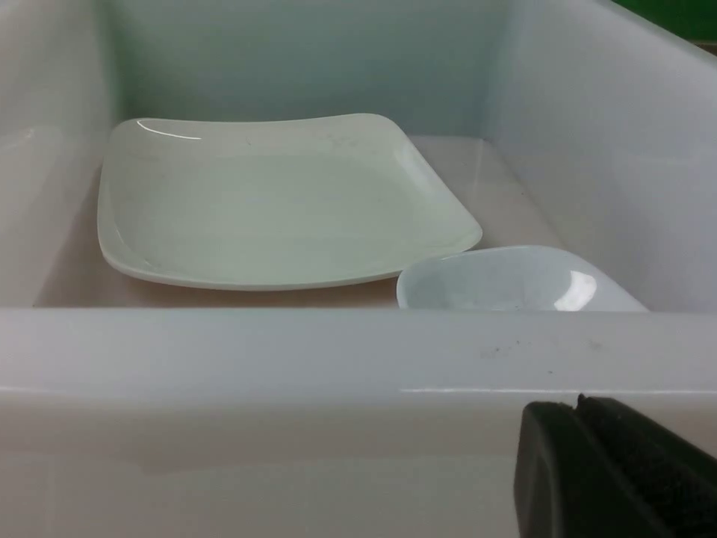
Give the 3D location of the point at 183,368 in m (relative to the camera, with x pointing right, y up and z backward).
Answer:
(-0.034, -0.020, -0.131)

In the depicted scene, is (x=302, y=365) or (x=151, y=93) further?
(x=151, y=93)

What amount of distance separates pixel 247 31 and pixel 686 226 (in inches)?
14.28

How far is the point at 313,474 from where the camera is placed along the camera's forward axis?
0.465ft

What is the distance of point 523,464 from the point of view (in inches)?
4.59

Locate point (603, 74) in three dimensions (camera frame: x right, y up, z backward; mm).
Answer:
(154, 123, -440)

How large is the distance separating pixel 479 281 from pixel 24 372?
0.29 m

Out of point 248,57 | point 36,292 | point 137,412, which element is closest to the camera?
point 137,412

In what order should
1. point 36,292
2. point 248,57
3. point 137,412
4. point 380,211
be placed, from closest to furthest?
point 137,412 < point 36,292 < point 380,211 < point 248,57

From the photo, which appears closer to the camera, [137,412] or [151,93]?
[137,412]

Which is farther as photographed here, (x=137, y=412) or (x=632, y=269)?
(x=632, y=269)

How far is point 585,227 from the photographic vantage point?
45.6cm

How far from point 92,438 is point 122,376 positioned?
1.5 cm

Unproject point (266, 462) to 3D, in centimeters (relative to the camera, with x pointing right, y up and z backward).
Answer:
(-1.9, -4.0, -13.8)

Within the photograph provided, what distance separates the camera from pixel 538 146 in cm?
51.3

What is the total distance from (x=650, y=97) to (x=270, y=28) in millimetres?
300

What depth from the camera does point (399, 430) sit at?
134 millimetres

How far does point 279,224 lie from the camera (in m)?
0.45

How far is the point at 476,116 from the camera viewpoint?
2.013ft

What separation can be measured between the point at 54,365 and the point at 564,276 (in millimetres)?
314

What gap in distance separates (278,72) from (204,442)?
48.6 centimetres

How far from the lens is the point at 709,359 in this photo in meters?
0.14

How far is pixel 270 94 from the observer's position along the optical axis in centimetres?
58.3
